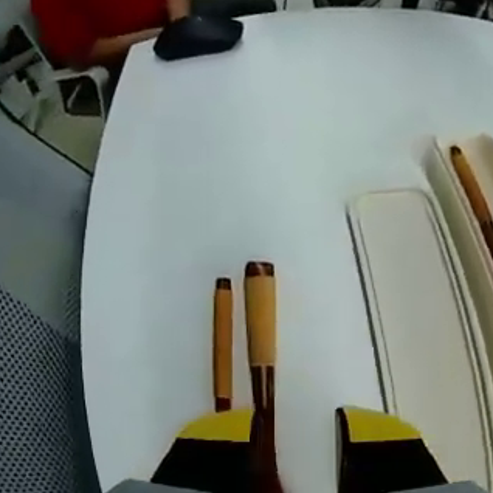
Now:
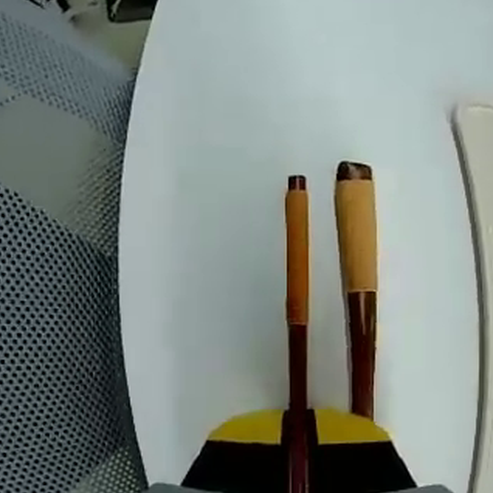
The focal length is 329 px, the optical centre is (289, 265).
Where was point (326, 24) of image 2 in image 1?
[243, 134]
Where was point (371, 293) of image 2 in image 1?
[270, 367]
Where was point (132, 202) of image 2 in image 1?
[90, 298]
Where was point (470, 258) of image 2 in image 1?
[364, 327]
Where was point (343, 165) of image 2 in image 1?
[251, 264]
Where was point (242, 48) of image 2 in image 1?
[175, 163]
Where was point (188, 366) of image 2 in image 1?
[138, 430]
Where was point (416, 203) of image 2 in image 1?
[313, 288]
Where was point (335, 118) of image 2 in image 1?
[246, 223]
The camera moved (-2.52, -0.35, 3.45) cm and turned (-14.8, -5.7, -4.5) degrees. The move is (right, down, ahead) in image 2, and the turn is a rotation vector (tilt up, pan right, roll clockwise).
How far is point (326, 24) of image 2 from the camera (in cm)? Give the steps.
Match in image 1: (243, 134)
Lens distortion: too large to triangulate
Depth by eye ≈ 16.1 cm
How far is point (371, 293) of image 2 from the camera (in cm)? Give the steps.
Match in image 1: (270, 367)
Lens distortion: small
Corrected for the turn = (270, 367) rotated by (14.8, 5.7, 4.5) degrees = (299, 278)
Shift in x = 299 - 371 = -72 px
Pixels from centre = 299 - 289 = 10 px
Depth = (focal length × move right - pixels from centre × move ahead) / shift = (329 × (-2.52) - 10 × 3.45) / (-72) = (-829.08 - 34.5) / (-72) = -863.58 / (-72) = 12.0 cm
